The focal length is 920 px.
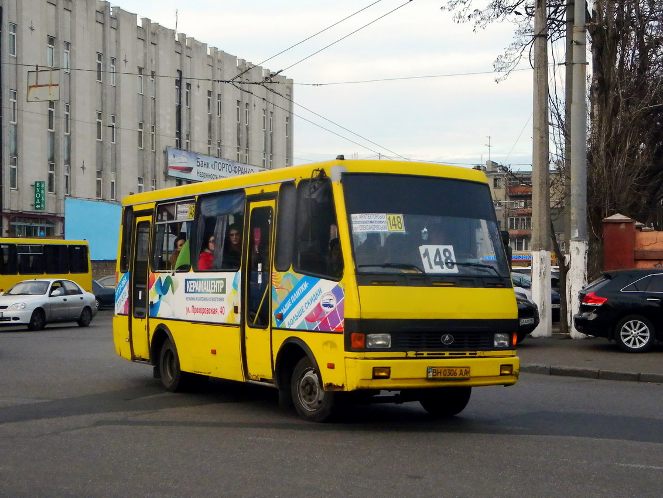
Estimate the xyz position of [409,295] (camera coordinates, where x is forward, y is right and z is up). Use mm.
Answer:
(8586, 725, -433)

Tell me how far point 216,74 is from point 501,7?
135 feet

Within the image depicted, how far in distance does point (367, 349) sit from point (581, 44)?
509 inches

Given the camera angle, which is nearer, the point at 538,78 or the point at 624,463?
the point at 624,463

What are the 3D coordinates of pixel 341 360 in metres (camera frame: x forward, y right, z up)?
(8.48, 0.09, -1.03)

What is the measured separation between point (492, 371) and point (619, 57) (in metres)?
18.0

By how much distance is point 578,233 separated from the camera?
19.4m

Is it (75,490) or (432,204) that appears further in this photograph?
(432,204)

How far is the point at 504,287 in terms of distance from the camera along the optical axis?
9189 millimetres

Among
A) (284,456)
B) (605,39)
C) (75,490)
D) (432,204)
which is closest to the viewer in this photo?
(75,490)

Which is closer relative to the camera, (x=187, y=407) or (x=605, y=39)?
(x=187, y=407)

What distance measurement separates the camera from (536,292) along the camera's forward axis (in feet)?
64.5

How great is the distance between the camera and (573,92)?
19.6 m

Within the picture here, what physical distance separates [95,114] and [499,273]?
146ft

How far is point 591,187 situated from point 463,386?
55.7ft

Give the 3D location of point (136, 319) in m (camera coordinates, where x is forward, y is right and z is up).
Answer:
(12.94, -2.75, -0.99)

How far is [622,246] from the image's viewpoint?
2163cm

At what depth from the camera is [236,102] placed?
64.2 metres

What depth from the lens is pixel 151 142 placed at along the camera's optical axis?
182 feet

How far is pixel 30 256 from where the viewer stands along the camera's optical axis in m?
34.6

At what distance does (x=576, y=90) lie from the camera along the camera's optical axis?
63.7 feet

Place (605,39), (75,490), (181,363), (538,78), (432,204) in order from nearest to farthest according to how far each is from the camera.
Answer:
(75,490), (432,204), (181,363), (538,78), (605,39)

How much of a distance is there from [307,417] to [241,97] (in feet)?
187
